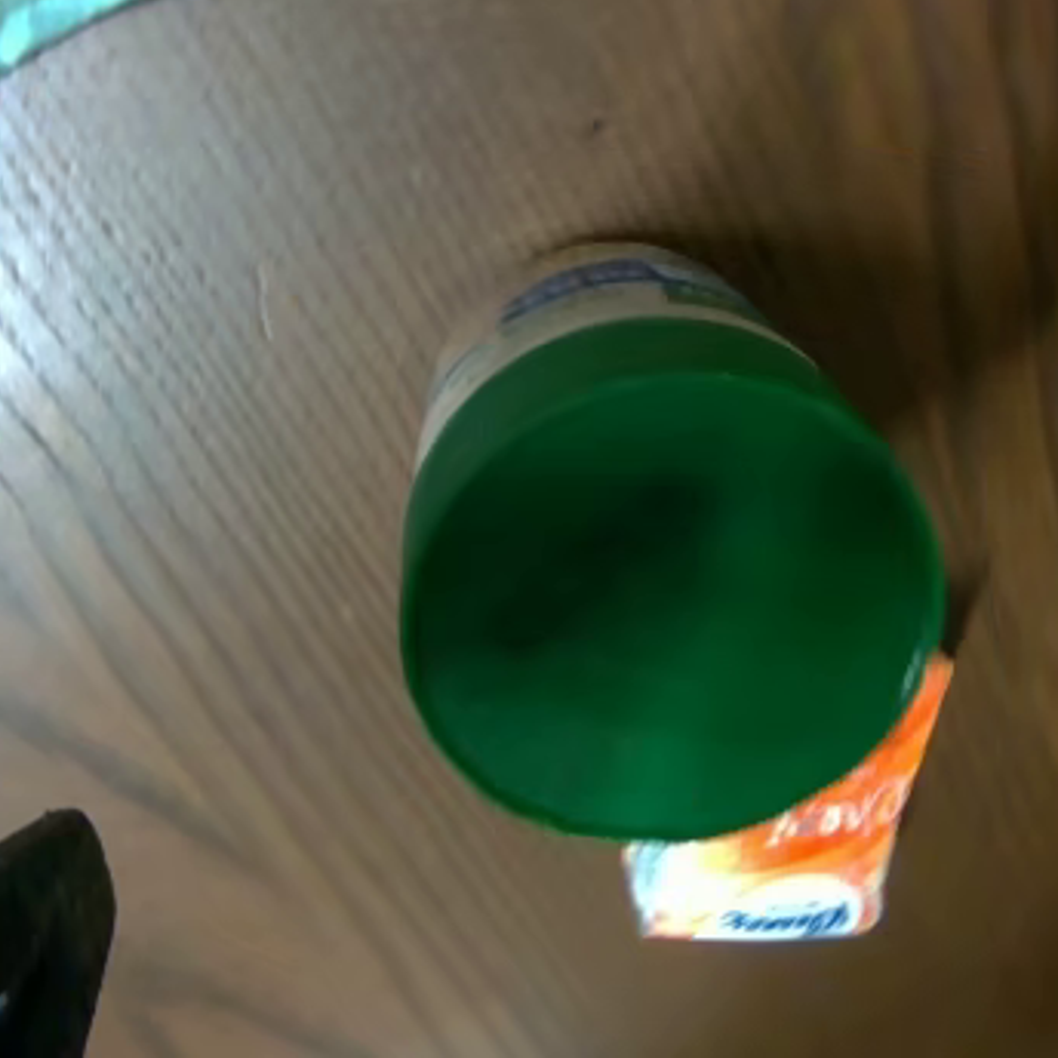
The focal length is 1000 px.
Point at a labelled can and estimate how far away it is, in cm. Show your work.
Pixel: (678, 592)
Edges: (451, 758), (825, 384)
Size in the image = sqrt((825 - 451)^2 + (758 - 384)^2) = 529 px
Physical size ≈ 6.3 cm
Distance from the camera = focal length * physical size / size in the image = 1000 * 6.3 / 529 = 11.9 cm
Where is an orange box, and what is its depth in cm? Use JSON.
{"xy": [767, 884], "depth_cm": 20.6}
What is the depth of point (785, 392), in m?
0.11
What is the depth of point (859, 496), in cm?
11.4
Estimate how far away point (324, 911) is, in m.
0.24
